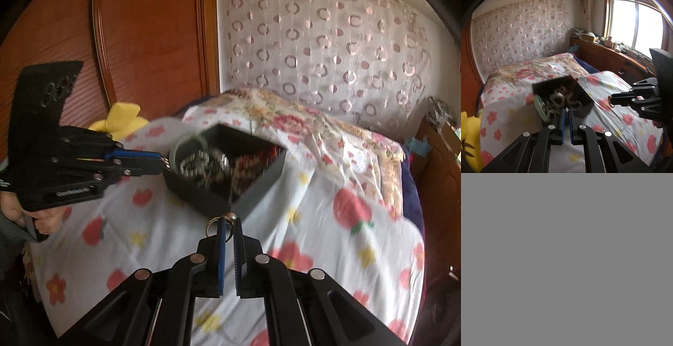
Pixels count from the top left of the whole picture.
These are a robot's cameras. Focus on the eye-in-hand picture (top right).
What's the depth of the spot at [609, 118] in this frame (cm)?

About 20.8 centimetres.

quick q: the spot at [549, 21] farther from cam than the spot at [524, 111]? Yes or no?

Yes.

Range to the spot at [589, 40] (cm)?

About 145.7 centimetres.

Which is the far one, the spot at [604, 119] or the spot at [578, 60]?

The spot at [578, 60].

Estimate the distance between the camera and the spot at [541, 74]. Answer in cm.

About 80.7 centimetres.

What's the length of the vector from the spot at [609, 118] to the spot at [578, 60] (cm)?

About 109.2 centimetres.

